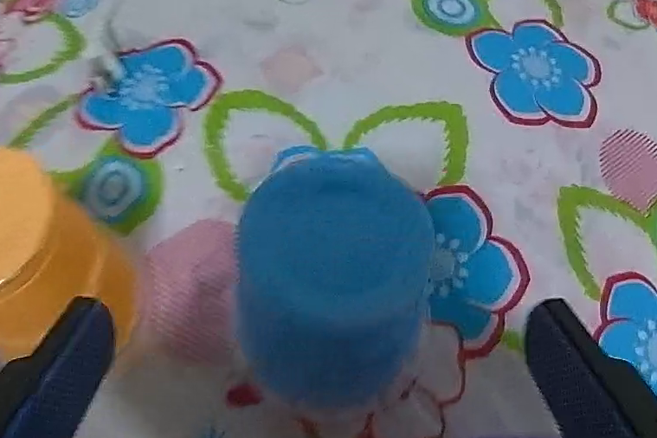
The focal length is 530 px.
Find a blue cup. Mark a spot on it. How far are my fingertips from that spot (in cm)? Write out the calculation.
Where the fingertips would meet: pixel (322, 302), depth ≈ 12.9 cm
Blue cup: pixel (334, 237), depth ≈ 13.9 cm
Ahead = object depth - fingertip depth = 13.9 - 12.9 = 1.0 cm
Right of the fingertips ≈ 0.3 cm
Down from the fingertips ≈ -1.5 cm
Total distance = √(ahead² + right² + down²) = √(1.0² + 0.3² + (-1.5)²) = 1.8 cm
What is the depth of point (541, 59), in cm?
29.8
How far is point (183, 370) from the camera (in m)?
0.19
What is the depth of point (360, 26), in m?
0.31
